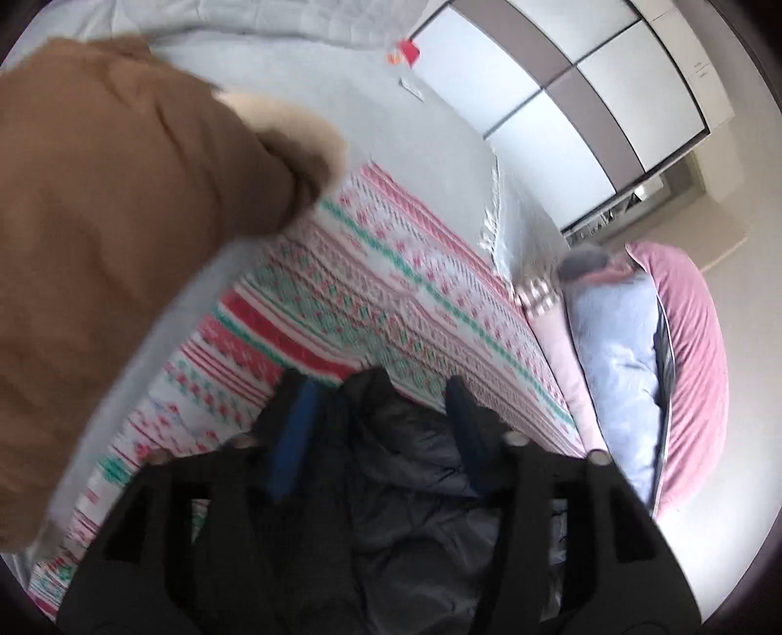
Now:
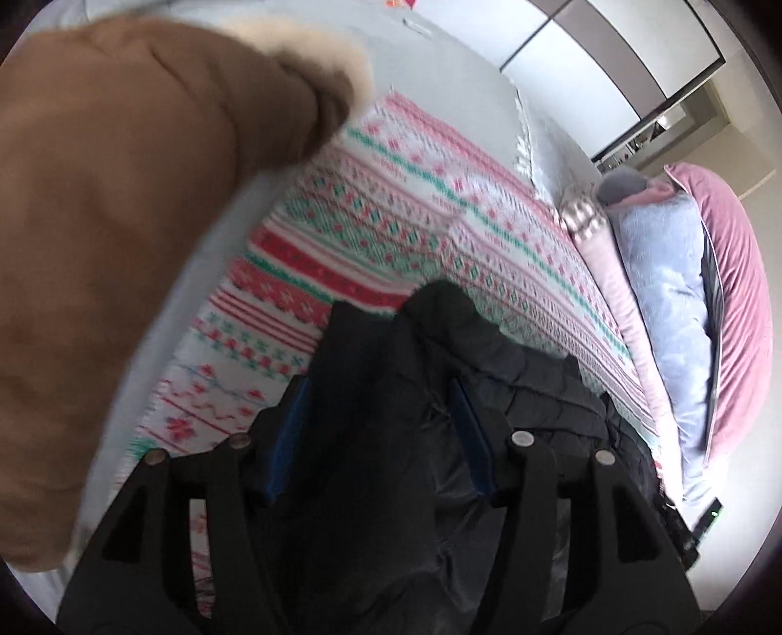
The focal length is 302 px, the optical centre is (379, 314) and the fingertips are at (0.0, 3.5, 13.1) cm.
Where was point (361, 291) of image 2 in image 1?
[311, 358]
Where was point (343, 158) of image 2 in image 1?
[312, 229]
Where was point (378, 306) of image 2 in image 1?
[324, 373]
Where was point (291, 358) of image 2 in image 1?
[244, 408]
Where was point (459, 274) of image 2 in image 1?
[403, 348]
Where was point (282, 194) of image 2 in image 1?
[253, 260]
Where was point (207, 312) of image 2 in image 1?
[177, 359]
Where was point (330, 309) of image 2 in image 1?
[282, 372]
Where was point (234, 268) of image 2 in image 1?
[204, 324]
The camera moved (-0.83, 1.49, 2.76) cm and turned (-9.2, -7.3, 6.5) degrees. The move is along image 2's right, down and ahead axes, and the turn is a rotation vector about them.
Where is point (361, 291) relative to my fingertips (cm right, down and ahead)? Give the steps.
Match in image 1: (311, 358)
Lens distortion: small
With the camera's turn undone = (311, 358) rotated by (9.2, 7.3, -6.5) degrees = (354, 314)
Parallax in y = 314 - 291 = 23 px
Pixels from centre = 314 - 314 = 0 px
Depth = (focal length · move down - pixels from centre · move ahead) / parallax = (302 · 1.49 - 0 · 2.76) / 23 = (449.98 - 0) / 23 = 449.98 / 23 = 19.6 cm
Right of the camera = (x - centre x) · depth / focal length = (361 - 379) · 19.6 / 302 = -1.2 cm
Down from the camera = (y - centre y) · depth / focal length = (291 - 314) · 19.6 / 302 = -1.5 cm
Offset = (right, down, depth) - fingertips = (-1.2, -1.5, 19.6) - (0.0, 3.5, 13.1) = (-1.2, -5.0, 6.5) cm
Between the fingers? no
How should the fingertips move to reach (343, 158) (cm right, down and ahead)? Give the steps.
Match in image 1: (312, 229)
Lens distortion: too large to triangulate
Estimated depth ≈ 21.4 cm
Right of the camera ≈ -2.8 cm
Down from the camera ≈ -12.3 cm
Offset = (right, down, depth) - fingertips = (-2.8, -12.3, 21.4) - (0.0, 3.5, 13.1) = (-2.8, -15.8, 8.3) cm
Between the fingers? no
